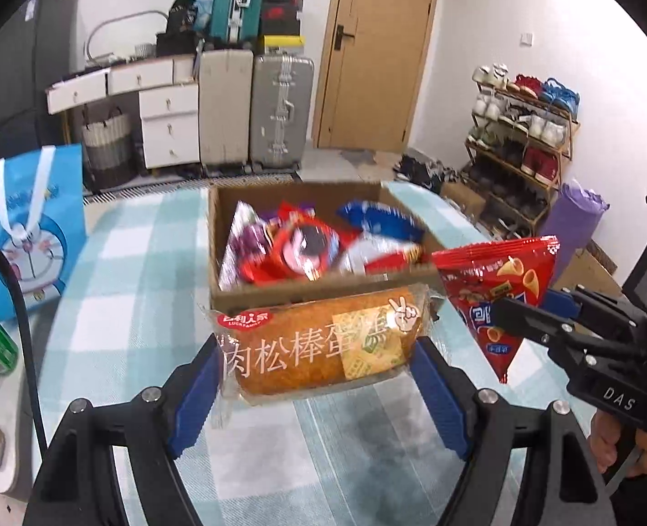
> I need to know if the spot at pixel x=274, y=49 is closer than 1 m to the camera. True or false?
False.
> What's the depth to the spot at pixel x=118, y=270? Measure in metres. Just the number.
0.34
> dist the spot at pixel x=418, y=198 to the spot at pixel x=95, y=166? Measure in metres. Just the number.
2.29
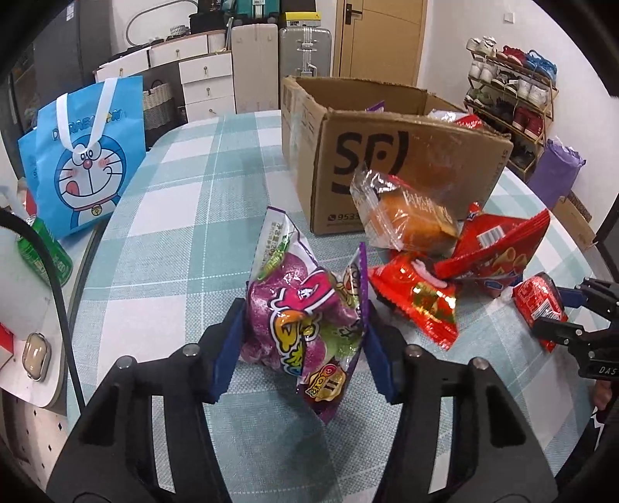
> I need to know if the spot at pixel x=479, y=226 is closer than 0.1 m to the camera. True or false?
False.
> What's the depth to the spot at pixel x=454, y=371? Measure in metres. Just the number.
0.06
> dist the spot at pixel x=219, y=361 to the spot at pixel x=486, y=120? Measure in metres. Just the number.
2.87
